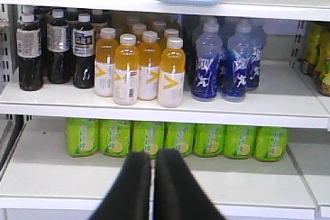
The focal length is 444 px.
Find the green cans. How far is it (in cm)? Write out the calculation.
Location: (178, 141)
Endpoints: (165, 136), (193, 140)
Size in pixels = sqrt((193 - 165)^2 + (140 - 136)^2) = 28 px
Actual size: about 8.8 cm
Depth = focal length * actual size / size in pixels = 444 * 8.8 / 28 = 139.5 cm
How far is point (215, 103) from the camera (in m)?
1.23
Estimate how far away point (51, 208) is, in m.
1.18
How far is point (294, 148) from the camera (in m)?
1.49
